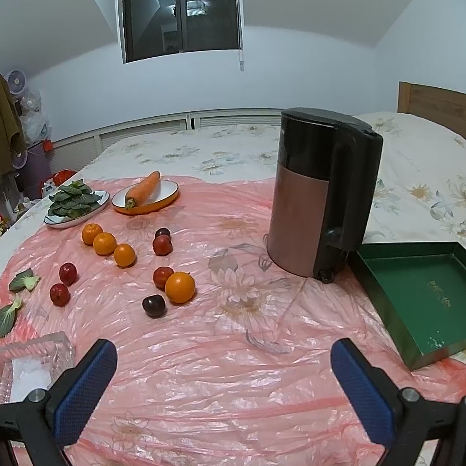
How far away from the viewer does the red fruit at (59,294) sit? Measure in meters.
Around 0.33 meters
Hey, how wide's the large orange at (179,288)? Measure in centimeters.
Around 4 centimeters
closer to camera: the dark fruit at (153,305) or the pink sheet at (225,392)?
The pink sheet
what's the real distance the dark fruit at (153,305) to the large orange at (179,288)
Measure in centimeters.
Around 4 centimeters
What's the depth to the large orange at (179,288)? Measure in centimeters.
Around 32 centimeters
